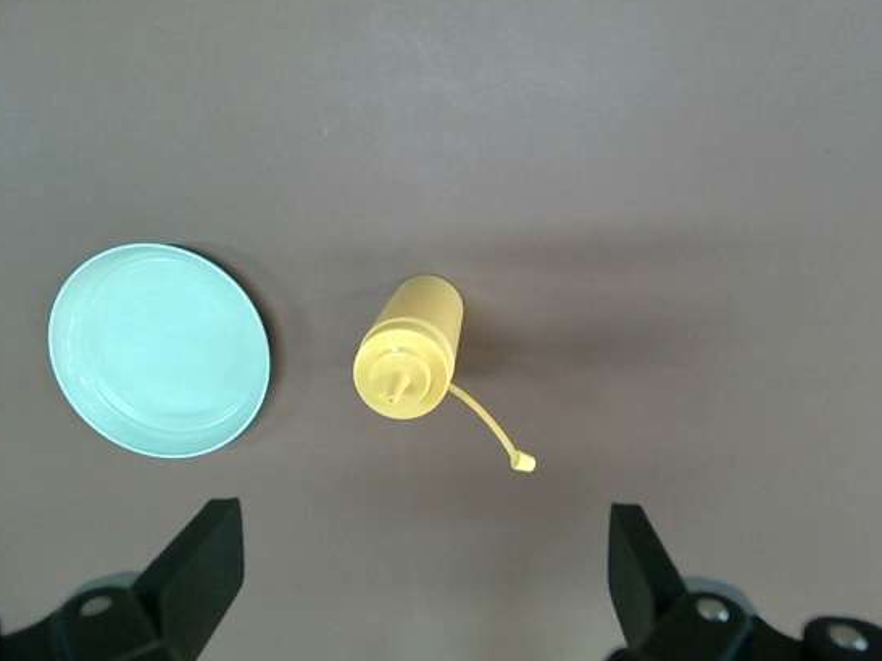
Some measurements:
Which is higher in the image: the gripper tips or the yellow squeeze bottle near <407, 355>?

In the image, the yellow squeeze bottle near <407, 355> appears higher than the gripper tips.

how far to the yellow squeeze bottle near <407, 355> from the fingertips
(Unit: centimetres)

22.5 centimetres, roughly.

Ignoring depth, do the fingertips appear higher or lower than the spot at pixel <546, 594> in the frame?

The fingertips are higher in the frame.

